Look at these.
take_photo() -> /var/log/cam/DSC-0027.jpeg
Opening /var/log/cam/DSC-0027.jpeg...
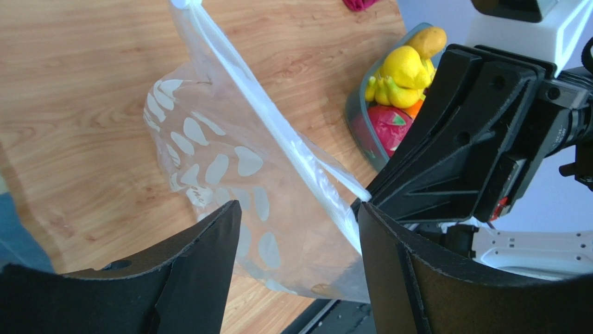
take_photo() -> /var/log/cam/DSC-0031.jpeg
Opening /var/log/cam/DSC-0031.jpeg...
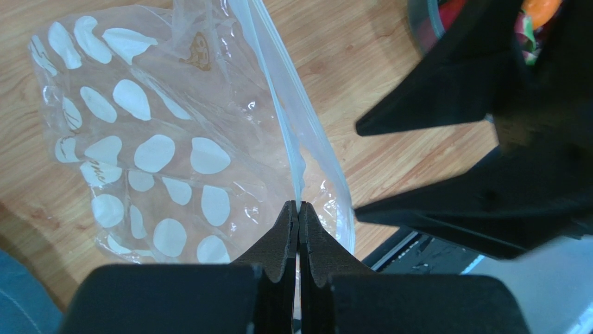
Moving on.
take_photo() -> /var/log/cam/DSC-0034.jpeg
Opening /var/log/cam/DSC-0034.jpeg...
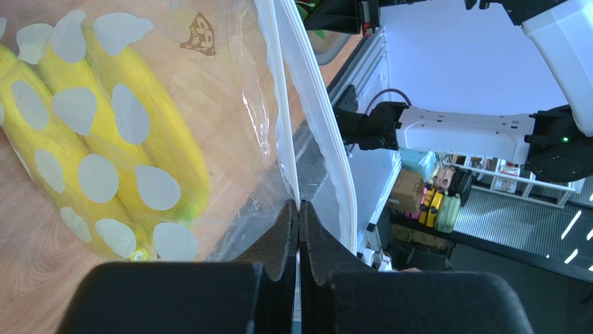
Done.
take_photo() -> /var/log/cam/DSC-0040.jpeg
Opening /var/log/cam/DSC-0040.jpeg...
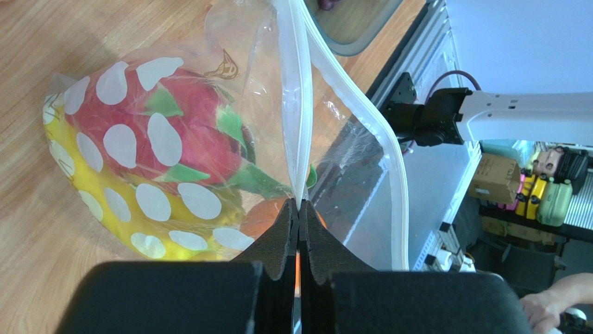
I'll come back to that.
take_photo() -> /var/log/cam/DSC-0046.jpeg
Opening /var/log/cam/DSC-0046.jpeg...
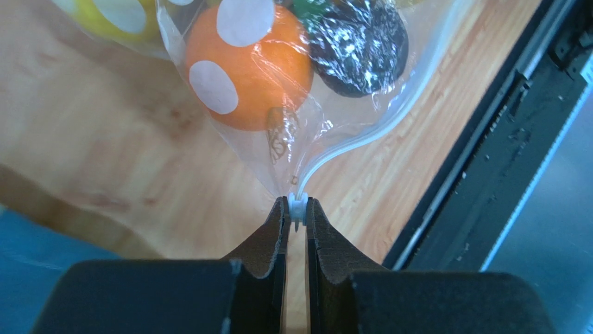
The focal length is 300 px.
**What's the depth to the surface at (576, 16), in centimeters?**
About 41 centimeters.

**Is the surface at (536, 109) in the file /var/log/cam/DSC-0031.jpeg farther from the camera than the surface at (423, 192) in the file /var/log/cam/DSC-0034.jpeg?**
Nope.

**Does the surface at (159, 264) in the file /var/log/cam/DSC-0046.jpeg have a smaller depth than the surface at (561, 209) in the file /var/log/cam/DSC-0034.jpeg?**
Yep.

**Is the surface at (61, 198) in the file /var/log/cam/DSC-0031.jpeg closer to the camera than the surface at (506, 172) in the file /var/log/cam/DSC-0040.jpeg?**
Yep.

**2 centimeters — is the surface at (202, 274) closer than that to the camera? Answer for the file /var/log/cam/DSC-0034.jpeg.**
Nope.

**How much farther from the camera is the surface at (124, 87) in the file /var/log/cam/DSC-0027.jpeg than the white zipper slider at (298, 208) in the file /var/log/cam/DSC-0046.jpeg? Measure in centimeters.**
23 centimeters.

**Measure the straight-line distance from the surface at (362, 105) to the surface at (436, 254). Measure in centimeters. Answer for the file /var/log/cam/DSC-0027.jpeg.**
About 45 centimeters.

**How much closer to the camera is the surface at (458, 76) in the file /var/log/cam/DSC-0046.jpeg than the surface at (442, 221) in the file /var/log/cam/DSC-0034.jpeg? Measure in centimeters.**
347 centimeters.

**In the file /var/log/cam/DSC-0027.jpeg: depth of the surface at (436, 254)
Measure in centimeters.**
About 8 centimeters.

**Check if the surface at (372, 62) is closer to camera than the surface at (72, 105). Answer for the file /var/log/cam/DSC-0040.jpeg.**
Nope.

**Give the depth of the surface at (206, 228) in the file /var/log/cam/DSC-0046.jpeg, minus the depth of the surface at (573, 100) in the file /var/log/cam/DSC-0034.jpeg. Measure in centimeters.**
-7 centimeters.

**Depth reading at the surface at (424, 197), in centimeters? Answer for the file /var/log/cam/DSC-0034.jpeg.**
About 392 centimeters.

